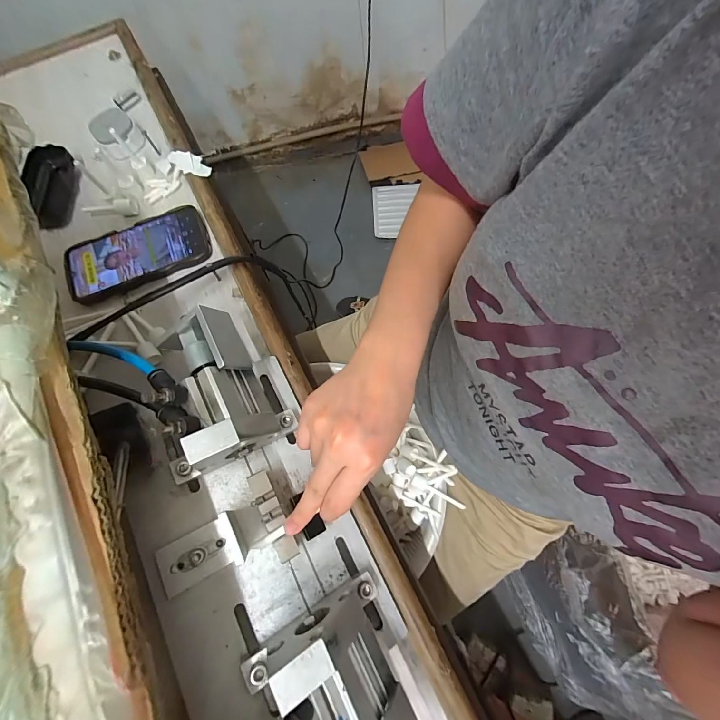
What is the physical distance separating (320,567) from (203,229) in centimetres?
39.4

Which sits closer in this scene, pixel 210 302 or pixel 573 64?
pixel 573 64

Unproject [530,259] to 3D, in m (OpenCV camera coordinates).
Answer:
(0.096, -0.057, 0.184)

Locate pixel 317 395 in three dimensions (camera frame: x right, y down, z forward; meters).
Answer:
(-0.031, 0.026, 0.239)

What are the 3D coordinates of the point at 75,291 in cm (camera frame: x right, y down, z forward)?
(-33.4, -8.1, 38.3)

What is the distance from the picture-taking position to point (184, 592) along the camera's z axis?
0.245m

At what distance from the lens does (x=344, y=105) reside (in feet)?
3.949

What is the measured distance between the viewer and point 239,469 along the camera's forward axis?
0.963ft

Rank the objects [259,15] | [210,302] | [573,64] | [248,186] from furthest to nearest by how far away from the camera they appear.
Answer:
[248,186] > [259,15] > [210,302] > [573,64]

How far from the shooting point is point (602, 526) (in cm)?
20.2

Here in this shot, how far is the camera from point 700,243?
12.5 cm

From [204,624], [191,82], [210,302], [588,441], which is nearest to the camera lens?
[588,441]

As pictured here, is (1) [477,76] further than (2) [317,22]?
No

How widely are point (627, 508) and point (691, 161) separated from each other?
174 millimetres

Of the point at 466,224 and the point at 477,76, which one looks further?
the point at 466,224

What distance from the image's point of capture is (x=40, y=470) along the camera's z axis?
7.04 inches

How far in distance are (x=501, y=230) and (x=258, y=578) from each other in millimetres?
310

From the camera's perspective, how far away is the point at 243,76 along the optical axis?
1.073m

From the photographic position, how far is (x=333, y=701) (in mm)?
200

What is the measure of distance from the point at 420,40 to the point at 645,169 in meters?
1.394

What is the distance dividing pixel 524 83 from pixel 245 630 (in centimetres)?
40.9

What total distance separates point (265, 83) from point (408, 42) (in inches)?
19.86

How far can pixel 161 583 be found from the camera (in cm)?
24.3
